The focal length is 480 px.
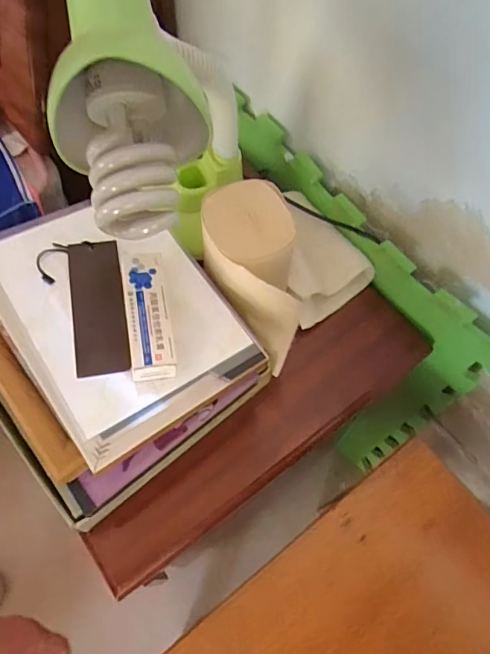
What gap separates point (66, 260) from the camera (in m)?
0.440

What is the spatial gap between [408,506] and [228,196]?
1.156 feet

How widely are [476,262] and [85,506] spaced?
16.69 inches

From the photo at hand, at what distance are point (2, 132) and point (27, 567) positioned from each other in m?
0.762

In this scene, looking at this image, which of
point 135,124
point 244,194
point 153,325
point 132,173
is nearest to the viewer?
point 132,173

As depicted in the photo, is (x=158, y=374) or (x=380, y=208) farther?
(x=380, y=208)

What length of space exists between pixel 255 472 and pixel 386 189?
32.9 centimetres

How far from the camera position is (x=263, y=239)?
1.342ft

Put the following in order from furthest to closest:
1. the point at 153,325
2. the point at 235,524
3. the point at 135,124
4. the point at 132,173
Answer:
the point at 235,524 > the point at 153,325 > the point at 135,124 > the point at 132,173

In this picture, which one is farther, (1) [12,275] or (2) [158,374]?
(1) [12,275]

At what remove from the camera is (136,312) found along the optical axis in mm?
388

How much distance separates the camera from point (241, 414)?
1.608 ft

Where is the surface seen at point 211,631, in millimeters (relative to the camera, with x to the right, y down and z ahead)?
(-30, 274, 432)

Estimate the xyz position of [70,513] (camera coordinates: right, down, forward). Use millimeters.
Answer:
(-144, 154, 396)

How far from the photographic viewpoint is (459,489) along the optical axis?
49.6cm

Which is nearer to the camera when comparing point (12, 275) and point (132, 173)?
point (132, 173)

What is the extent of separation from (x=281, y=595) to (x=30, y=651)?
22.0 cm

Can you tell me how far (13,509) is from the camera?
938 mm

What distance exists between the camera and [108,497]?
38.9 centimetres

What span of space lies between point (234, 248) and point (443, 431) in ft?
1.559

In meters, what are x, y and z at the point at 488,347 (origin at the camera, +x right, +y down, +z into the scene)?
(0.249, 0.021, 0.493)

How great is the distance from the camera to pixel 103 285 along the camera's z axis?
1.504ft

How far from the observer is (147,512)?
44.8cm
